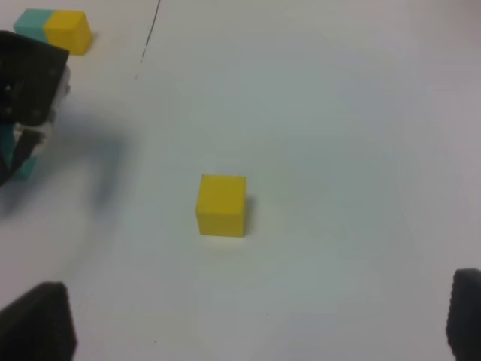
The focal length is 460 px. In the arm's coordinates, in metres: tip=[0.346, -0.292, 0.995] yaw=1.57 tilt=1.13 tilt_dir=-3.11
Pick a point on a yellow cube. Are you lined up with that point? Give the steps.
Yellow cube: at (221, 201)
Going straight down, the gripper lands: below the image
Offset right in the image: about -0.023 m
Offset up in the image: about 0.187 m
Image right, in the arm's axes = (cos(yaw), sin(yaw)) = (cos(1.57), sin(1.57)) = (0.001, 1.000)
Image up, in the arm's axes = (-sin(yaw), cos(yaw)) = (-1.000, 0.001)
Move = offset right * image right + offset up * image up = -0.023 * (0.001, 1.000) + 0.187 * (-1.000, 0.001) = (-0.187, -0.023) m
Goal = tip + move = (0.346, -0.292) + (-0.187, -0.023) = (0.159, -0.315) m
Length of the move = sqrt((-0.187)^2 + (-0.023)^2) = 0.188 m
Lined up (within 0.02 m)? 0.188 >= 0.02, so no
